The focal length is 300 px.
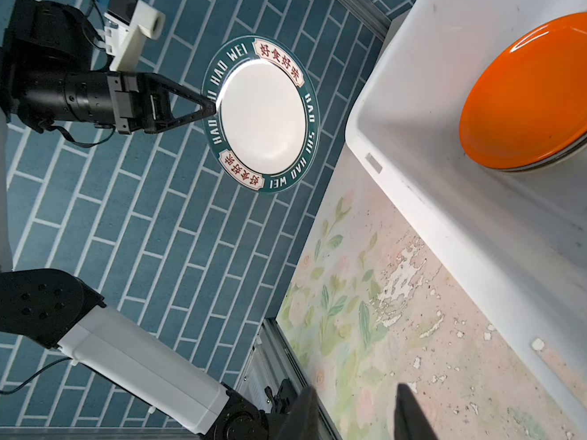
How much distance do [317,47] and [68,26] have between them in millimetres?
449

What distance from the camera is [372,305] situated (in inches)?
16.39

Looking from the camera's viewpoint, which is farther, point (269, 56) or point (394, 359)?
point (269, 56)

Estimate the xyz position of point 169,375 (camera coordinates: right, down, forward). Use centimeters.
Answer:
(-14.3, 17.5, 38.8)

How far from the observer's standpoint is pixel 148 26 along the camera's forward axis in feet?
1.258

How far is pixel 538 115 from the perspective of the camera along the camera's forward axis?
0.813 ft

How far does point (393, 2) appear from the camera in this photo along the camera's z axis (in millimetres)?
648

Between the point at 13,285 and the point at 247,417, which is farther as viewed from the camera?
the point at 247,417

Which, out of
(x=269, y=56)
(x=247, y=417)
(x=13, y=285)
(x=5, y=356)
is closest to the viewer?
(x=13, y=285)

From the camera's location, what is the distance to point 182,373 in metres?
0.395

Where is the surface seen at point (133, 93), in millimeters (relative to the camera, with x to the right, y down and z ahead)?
(-177, -135, 390)

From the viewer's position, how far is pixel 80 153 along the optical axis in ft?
1.970

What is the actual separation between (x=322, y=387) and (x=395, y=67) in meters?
0.432

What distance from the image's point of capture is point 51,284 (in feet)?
1.122

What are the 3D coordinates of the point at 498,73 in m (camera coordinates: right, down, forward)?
(0.224, -0.150, 0.294)

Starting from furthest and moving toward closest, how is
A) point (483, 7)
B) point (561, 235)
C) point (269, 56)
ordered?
1. point (269, 56)
2. point (483, 7)
3. point (561, 235)

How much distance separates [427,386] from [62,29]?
551mm

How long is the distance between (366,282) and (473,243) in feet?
1.015

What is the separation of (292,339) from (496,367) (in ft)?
1.359

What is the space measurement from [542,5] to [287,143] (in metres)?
0.314

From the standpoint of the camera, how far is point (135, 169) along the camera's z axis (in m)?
0.628

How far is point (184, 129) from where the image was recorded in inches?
25.21
